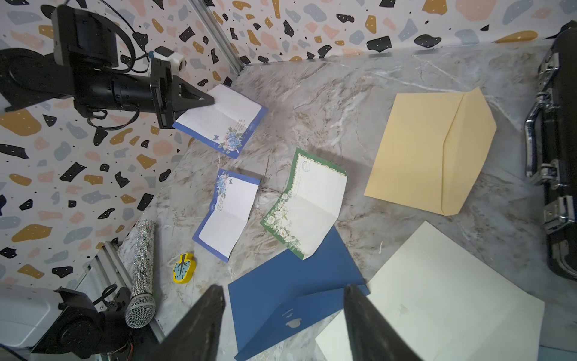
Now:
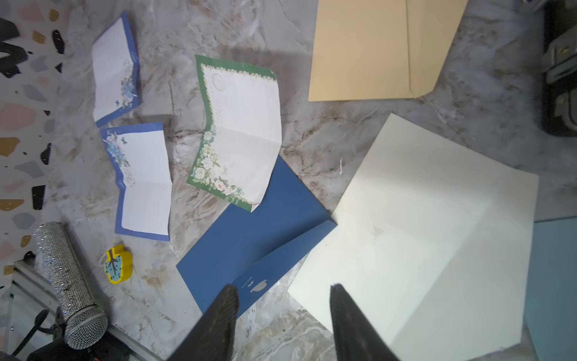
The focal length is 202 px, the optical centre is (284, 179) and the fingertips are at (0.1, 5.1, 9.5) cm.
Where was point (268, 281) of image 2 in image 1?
[302, 322]
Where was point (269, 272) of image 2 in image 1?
[304, 314]
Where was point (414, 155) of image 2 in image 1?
[442, 257]
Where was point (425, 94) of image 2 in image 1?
[453, 215]
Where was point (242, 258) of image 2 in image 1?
[284, 297]
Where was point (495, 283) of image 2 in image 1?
out of view
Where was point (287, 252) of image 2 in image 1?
[323, 301]
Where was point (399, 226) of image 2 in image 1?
[423, 311]
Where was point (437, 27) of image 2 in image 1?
[463, 175]
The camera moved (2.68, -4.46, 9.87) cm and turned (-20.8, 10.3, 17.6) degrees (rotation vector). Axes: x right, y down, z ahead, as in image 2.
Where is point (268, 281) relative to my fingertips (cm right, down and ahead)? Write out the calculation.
Match in image 1: (302, 322)
Lens distortion: small
Without the rotation = (302, 322) rotated by (20.8, -10.3, -17.6) degrees = (291, 226)
Shift in y = 226 - 281 = -55 px
Pixels from centre = 226 - 179 = 47 px
Depth = (focal length * move down - pixels from centre * move ahead) / shift = (202 * (-4.46) - 47 * 9.87) / (-55) = (-900.92 - 463.89) / (-55) = -1364.81 / (-55) = 24.8 cm
Right of the camera ~ -1.9 cm
Down from the camera ~ 11.6 cm
Offset = (right, down, depth) - fingertips = (-1.9, 11.6, 24.8) - (0.1, 5.1, 9.5) = (-2.0, 6.5, 15.3) cm
Would the fingertips close on that exact spot? no
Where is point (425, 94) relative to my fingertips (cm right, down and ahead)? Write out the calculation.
Match in image 1: (453, 215)
Lens distortion: small
Without the rotation = (453, 215) rotated by (20.8, -10.3, -17.6) degrees = (397, 98)
Shift in x = 397 - 425 = -28 px
Pixels from centre = 397 - 284 = 113 px
Depth = (focal length * move right - pixels from centre * move ahead) / shift = (202 * 2.68 - 113 * 9.87) / (-28) = (541.36 - 1115.31) / (-28) = -573.95 / (-28) = 20.5 cm
Right of the camera ~ 14.4 cm
Down from the camera ~ -8.0 cm
Offset = (right, down, depth) - fingertips = (14.4, -8.0, 20.5) - (0.1, 5.1, 9.5) = (14.3, -13.1, 11.0) cm
Would the fingertips close on that exact spot? no
